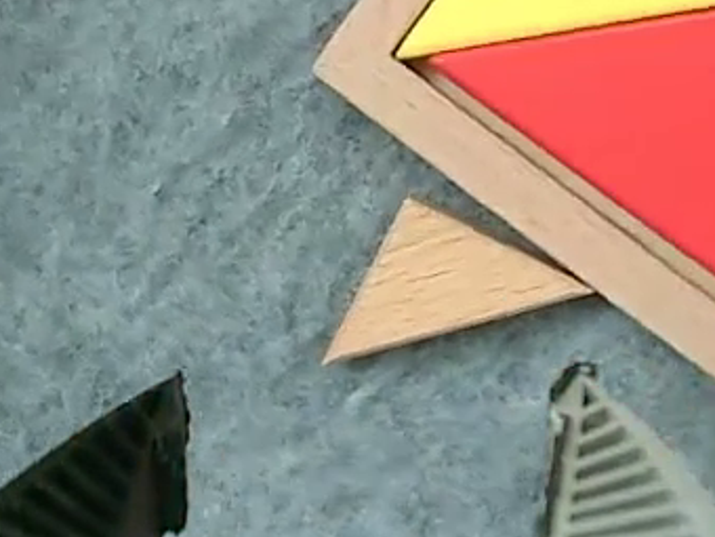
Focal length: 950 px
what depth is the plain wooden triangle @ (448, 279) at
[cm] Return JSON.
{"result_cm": 16.7}

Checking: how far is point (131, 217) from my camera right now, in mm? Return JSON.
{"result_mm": 184}

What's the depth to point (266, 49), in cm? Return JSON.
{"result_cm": 17.4}

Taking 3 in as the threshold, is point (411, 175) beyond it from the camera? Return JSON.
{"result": true}

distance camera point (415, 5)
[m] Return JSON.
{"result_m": 0.161}

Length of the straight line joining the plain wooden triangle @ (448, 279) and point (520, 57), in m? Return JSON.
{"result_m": 0.038}

